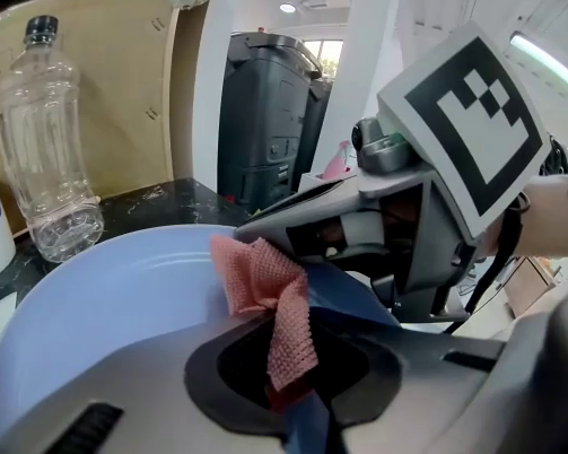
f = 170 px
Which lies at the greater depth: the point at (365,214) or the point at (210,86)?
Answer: point at (210,86)
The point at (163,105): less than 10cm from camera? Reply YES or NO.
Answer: NO
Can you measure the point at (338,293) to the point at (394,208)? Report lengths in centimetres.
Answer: 7.5
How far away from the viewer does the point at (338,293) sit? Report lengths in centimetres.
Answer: 12.2
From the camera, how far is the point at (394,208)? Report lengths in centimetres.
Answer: 8.5
